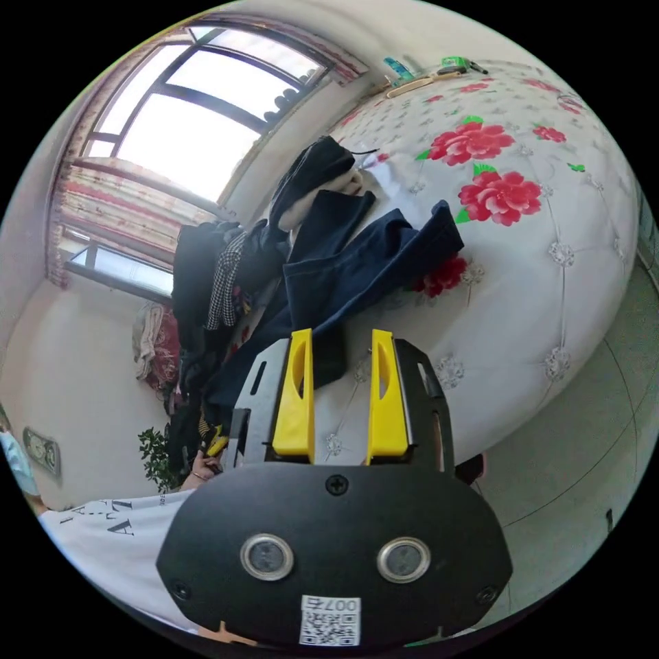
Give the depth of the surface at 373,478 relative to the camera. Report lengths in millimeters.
Its depth is about 45 mm.
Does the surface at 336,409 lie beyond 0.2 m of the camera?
Yep.
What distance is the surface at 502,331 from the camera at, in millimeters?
Its depth is about 156 mm.
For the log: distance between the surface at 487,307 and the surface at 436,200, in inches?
They're about 8.4 in apart.
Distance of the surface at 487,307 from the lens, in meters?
The depth is 0.174 m.
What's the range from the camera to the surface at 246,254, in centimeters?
Its depth is about 55.2 cm.
